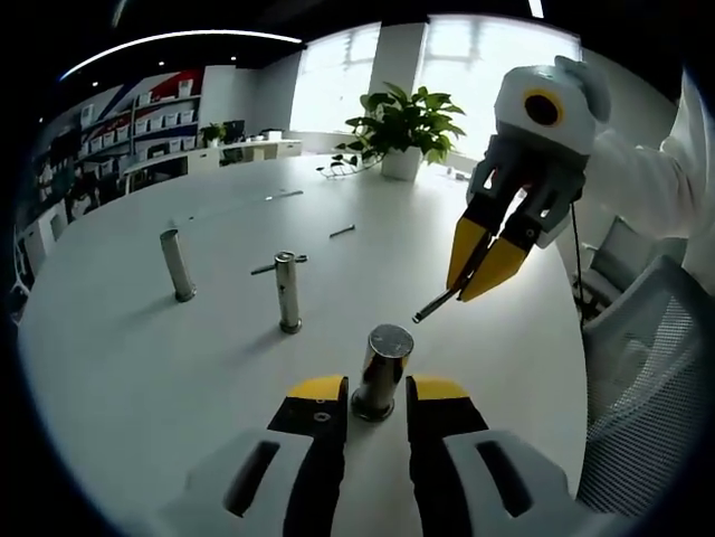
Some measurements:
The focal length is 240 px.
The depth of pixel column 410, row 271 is 27 centimetres.
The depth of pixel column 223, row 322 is 16 centimetres.
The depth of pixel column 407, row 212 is 47 centimetres.
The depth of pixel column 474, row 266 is 14 centimetres.
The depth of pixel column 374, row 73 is 223 centimetres.
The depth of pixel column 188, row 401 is 10 centimetres.
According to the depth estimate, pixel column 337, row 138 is 305 centimetres from the camera.
